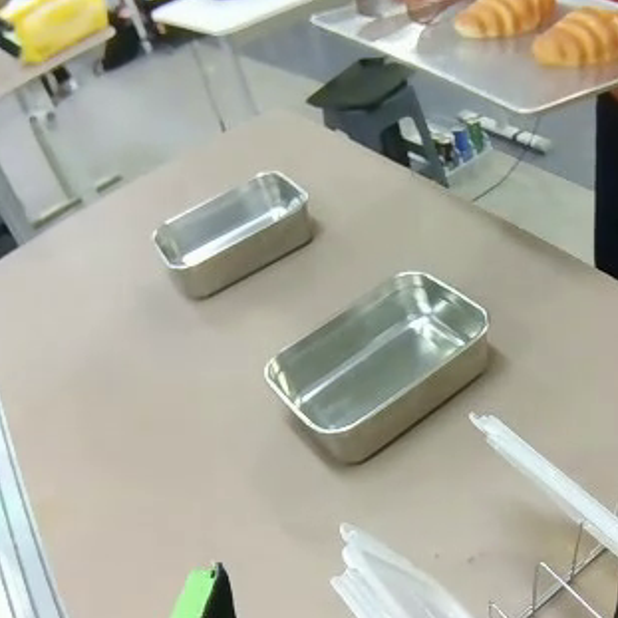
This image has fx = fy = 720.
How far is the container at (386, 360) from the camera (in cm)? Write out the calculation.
True size ≈ 18.7 cm
Opposite edges: (300, 421), (470, 300)
Size in pixels = √((470 - 300)² + (421 - 300)²) = 209 px
Distance = focal length · true size / size in pixels = 720 · 18.7 / 209 = 64.4 cm
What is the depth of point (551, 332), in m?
0.622
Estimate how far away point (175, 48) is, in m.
5.209
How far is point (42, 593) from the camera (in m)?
0.794
